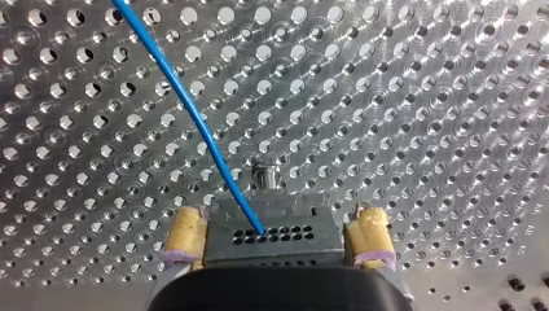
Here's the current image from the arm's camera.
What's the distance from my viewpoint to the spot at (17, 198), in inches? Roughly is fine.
Approx. 10 inches
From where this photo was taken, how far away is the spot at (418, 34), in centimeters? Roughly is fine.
Approx. 22 centimeters
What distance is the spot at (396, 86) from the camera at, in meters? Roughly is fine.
Approx. 0.24 meters
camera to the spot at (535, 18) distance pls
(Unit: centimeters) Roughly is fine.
Approx. 22 centimeters
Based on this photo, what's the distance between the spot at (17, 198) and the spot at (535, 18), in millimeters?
Approx. 340 millimeters
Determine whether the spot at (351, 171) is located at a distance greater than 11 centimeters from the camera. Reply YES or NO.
YES
